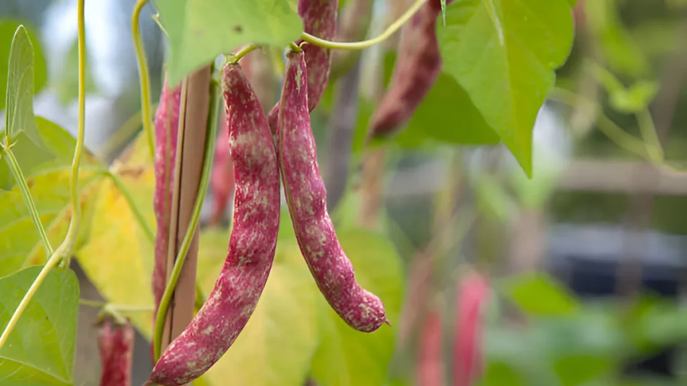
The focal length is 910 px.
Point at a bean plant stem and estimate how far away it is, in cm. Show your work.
Location: (190, 226)
Edge pixels: (155, 358), (215, 88)
Size in the image = sqrt((215 - 155)**2 + (358 - 88)**2) = 277 px
Real size ~ 11.8 cm
Depth = focal length * real size / size in the image = 910 * 11.8 / 277 = 38.8 cm
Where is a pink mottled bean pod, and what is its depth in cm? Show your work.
Location: (242, 240)
Edge pixels: (201, 374), (242, 72)
Size in the image = sqrt((242 - 201)**2 + (374 - 72)**2) = 305 px
Real size ~ 11.9 cm
Depth = focal length * real size / size in the image = 910 * 11.9 / 305 = 35.5 cm
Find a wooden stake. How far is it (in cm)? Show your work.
Location: (186, 198)
Edge pixels: (164, 350), (198, 70)
Size in the image = sqrt((198 - 164)**2 + (350 - 70)**2) = 282 px
Real size ~ 12.1 cm
Depth = focal length * real size / size in the image = 910 * 12.1 / 282 = 39.0 cm
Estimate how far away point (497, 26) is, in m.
0.411
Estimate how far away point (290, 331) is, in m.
0.499
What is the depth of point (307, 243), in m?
0.355
